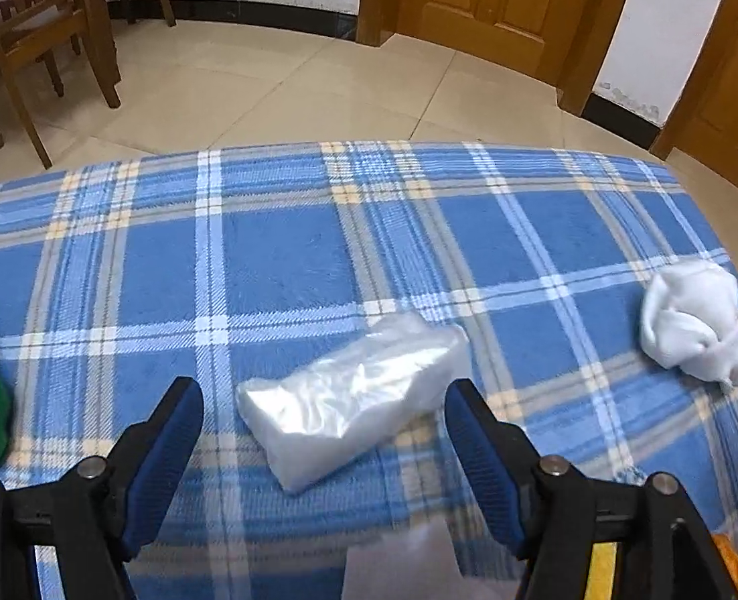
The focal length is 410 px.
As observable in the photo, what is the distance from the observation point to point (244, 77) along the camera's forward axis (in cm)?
126.9

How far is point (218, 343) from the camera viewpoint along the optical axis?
14.8 cm

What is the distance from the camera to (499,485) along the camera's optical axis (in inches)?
3.13

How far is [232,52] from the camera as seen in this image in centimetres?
137.9

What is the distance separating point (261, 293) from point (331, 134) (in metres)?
1.070

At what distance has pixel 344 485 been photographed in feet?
0.417

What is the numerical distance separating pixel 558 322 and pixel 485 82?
5.162 feet

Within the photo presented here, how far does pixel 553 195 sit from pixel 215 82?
55.14 inches

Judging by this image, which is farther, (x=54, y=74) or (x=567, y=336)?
(x=54, y=74)

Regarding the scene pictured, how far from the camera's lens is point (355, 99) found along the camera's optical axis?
1238 millimetres

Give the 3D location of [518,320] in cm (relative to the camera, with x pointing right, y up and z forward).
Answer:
(6.4, -0.9, 17.0)

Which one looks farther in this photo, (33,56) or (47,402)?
(33,56)

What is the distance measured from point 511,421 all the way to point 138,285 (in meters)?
0.161

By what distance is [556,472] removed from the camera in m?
0.077

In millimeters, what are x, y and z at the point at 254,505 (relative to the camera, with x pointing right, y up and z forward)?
(-36, -68, 119)

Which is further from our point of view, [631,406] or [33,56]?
[33,56]

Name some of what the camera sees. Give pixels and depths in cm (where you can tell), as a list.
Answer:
- crumpled clear plastic bag [355, 401]
- blue plaid blanket [267, 249]: 17.4 cm

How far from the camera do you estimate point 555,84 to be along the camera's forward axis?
150.9 cm
